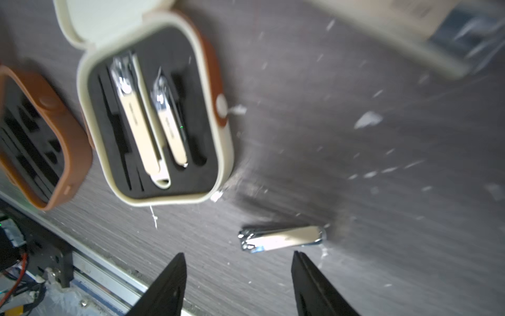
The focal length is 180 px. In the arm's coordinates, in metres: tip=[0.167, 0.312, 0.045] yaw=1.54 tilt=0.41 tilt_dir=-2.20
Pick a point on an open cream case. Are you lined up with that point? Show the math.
Open cream case: at (152, 115)
Where the gripper would land: (264, 223)
Offset right in the image ≈ -0.075 m
Offset up in the image ≈ 0.070 m
Image right, in the arm's axes = (cos(yaw), sin(yaw)) = (cos(1.54), sin(1.54)) = (0.031, 1.000)
Image up, in the arm's axes = (-sin(yaw), cos(yaw)) = (-1.000, 0.031)
Move = offset right * image right + offset up * image up = -0.075 * (0.031, 1.000) + 0.070 * (-1.000, 0.031) = (-0.072, -0.073) m
Goal = tip + move = (0.167, 0.312) + (-0.072, -0.073) = (0.095, 0.239) m
Distance to move = sqrt((-0.072)^2 + (-0.073)^2) = 0.103 m
Lined up (within 0.02 m)? 0.103 >= 0.02, so no
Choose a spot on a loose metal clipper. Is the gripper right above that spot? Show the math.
Loose metal clipper: at (281, 242)
Where the gripper would land: (264, 223)
Offset right in the image ≈ 0.013 m
Offset up in the image ≈ -0.011 m
Image right, in the arm's axes = (cos(yaw), sin(yaw)) = (cos(1.54), sin(1.54)) = (0.031, 1.000)
Image up, in the arm's axes = (-sin(yaw), cos(yaw)) = (-1.000, 0.031)
Move = offset right * image right + offset up * image up = 0.013 * (0.031, 1.000) + (-0.011) * (-1.000, 0.031) = (0.011, 0.013) m
Goal = tip + move = (0.167, 0.312) + (0.011, 0.013) = (0.178, 0.325) m
Distance to move = sqrt(0.011^2 + 0.013^2) = 0.017 m
Lined up (within 0.02 m)? 0.017 < 0.02, so yes
